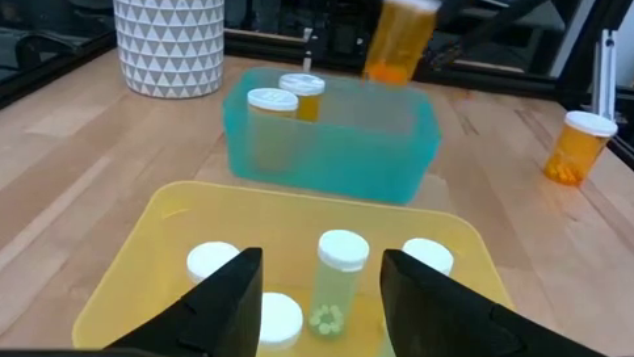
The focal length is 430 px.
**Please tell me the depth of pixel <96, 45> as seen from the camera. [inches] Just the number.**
24.5

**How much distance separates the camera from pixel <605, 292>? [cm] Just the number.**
32.6

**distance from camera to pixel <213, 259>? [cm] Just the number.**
20.5

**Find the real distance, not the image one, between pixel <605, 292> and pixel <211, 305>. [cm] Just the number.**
35.1

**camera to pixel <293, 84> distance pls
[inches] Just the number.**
16.8

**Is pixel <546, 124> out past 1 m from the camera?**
nope

